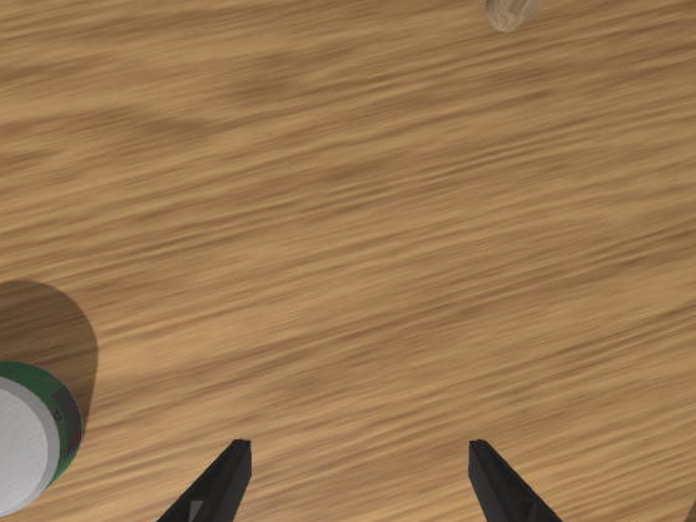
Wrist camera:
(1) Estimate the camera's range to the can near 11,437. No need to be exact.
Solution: about 258 millimetres
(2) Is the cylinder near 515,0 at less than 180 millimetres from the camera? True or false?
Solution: false
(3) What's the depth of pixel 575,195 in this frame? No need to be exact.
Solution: about 313 millimetres
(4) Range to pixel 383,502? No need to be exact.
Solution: about 315 millimetres
